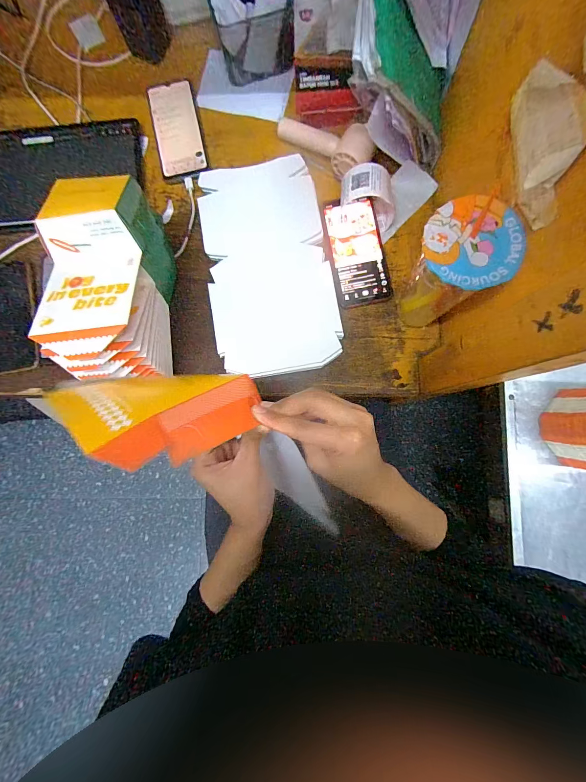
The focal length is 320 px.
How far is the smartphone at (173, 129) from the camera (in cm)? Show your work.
Opposite edges: (168, 84), (188, 176)
Actual span across the view ≈ 15.0 cm
Span in the image = √((188 − 168)² + (176 − 84)²) = 94 px
Distance from the camera = focal length × actual span ÷ span in the image = 320 × 15.0 ÷ 94 = 51.1 cm
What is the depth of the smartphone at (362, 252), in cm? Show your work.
Opposite edges: (346, 204), (367, 303)
Actual span across the view ≈ 15.0 cm
Span in the image = √((367 − 346)² + (303 − 204)²) = 101 px
Distance from the camera = focal length × actual span ÷ span in the image = 320 × 15.0 ÷ 101 = 47.5 cm
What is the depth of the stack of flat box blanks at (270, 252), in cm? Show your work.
Opposite edges: (246, 166), (286, 374)
Actual span across the view ≈ 31.7 cm
Span in the image = √((286 − 246)² + (374 − 166)²) = 212 px
Distance from the camera = focal length × actual span ÷ span in the image = 320 × 31.7 ÷ 212 = 47.8 cm
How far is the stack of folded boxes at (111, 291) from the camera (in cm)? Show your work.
Opposite edges: (102, 176), (102, 378)
Actual span across the view ≈ 26.2 cm
Span in the image = 378 − 176 = 202 px
Distance from the camera = focal length × actual span ÷ span in the image = 320 × 26.2 ÷ 202 = 41.5 cm
